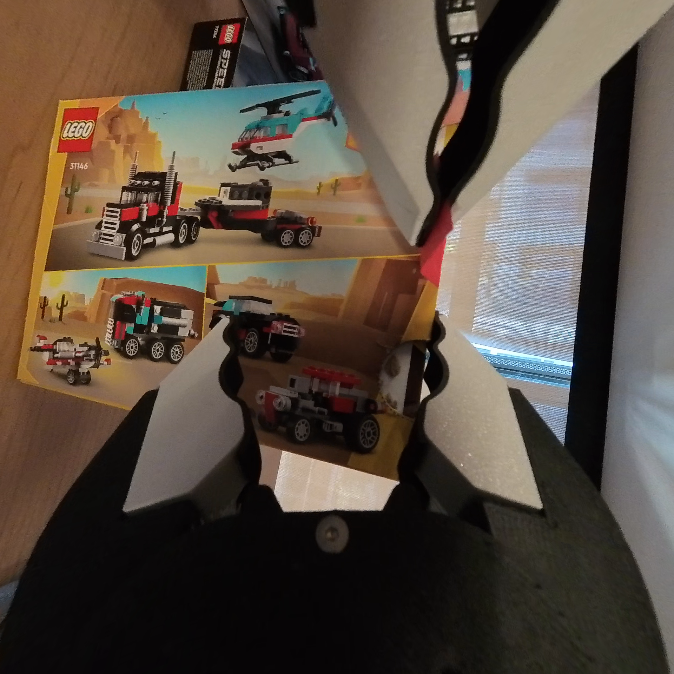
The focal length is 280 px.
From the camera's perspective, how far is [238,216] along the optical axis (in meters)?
0.153

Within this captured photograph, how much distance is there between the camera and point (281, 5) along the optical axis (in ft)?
1.066

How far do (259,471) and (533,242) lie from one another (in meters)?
0.713

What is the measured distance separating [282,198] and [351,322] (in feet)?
0.247

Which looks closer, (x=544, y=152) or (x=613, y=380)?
(x=613, y=380)

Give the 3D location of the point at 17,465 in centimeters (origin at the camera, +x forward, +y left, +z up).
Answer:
(19.9, 22.5, -9.0)

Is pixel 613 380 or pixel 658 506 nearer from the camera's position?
pixel 658 506

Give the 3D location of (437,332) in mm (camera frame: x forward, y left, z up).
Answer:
(118, -42, 2)

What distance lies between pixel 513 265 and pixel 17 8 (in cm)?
71.0

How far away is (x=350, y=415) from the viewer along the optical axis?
135 millimetres

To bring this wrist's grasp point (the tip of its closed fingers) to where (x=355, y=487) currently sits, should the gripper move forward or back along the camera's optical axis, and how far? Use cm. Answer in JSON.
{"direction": "forward", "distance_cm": 45.1}

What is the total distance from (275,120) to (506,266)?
59.7 centimetres

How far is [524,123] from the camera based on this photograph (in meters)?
0.058

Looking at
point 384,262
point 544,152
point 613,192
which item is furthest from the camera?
point 544,152

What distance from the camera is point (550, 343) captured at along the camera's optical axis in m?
0.558

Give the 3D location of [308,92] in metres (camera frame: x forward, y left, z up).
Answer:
(0.149, 0.015, 0.129)

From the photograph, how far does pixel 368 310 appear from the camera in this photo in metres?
0.134

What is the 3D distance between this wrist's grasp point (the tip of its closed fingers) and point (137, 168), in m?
0.150

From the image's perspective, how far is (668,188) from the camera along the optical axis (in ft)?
1.458

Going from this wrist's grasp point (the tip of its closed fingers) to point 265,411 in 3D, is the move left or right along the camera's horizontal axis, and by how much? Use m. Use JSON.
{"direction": "left", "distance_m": 0.035}

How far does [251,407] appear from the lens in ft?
0.485

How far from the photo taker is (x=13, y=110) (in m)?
0.172

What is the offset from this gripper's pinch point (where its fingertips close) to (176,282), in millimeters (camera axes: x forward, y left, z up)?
(8, 90, 18)

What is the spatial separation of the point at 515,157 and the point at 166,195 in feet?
0.582

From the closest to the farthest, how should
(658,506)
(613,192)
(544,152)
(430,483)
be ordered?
(430,483) < (658,506) < (613,192) < (544,152)

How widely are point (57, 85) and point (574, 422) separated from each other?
2.544 ft

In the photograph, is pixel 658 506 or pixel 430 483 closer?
pixel 430 483
